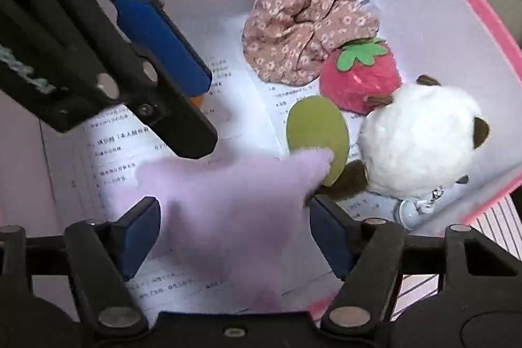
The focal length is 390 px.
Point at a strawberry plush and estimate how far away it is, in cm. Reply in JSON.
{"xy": [360, 74], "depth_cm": 25.6}
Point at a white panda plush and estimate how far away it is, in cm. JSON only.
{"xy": [418, 142], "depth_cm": 21.0}
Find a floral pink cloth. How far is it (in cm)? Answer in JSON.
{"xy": [303, 22], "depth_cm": 27.8}
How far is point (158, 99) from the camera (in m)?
0.12
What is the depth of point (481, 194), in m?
0.18
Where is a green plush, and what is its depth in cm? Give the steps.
Location: (319, 136)
Edge pixels: (291, 108), (346, 162)
Apparent span = √((346 − 291)² + (162 − 108)²) = 77 px
Physical span ≈ 4.9 cm
Distance = focal length × physical span / apparent span = 390 × 4.9 / 77 = 24.8 cm
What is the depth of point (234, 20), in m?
0.30
